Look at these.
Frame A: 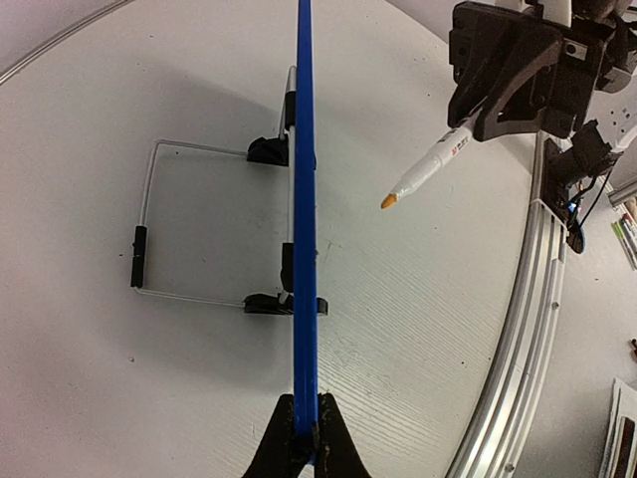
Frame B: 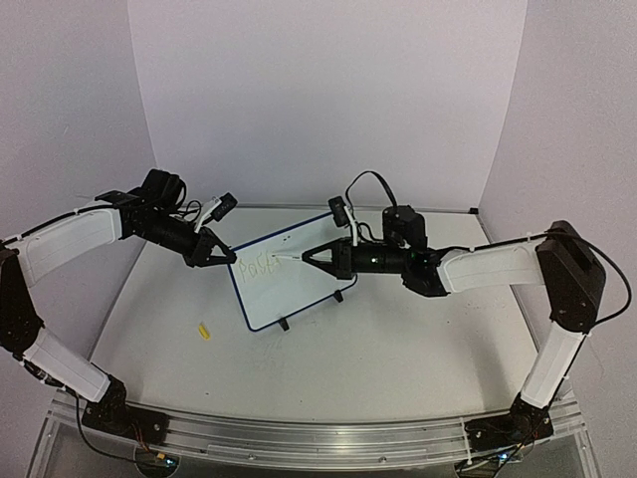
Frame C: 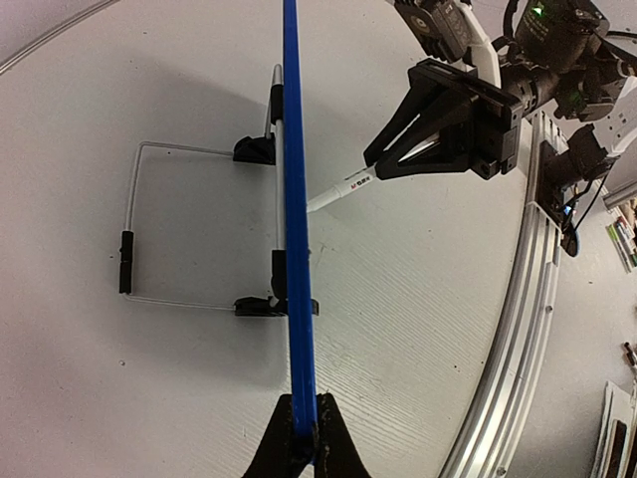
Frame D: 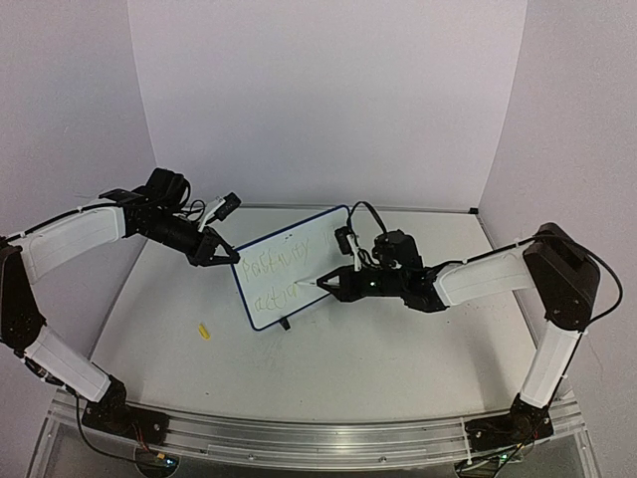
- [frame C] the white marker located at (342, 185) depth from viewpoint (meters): 0.235
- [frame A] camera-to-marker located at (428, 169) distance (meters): 0.136
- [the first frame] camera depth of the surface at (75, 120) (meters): 0.303
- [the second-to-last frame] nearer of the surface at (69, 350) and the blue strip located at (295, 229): blue strip located at (295, 229)
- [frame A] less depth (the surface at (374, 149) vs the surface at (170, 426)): surface at (170, 426)
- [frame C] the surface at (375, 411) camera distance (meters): 0.294
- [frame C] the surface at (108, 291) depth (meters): 0.254
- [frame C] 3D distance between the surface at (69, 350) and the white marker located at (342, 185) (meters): 0.261
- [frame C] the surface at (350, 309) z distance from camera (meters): 0.324
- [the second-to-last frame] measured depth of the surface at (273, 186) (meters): 0.344
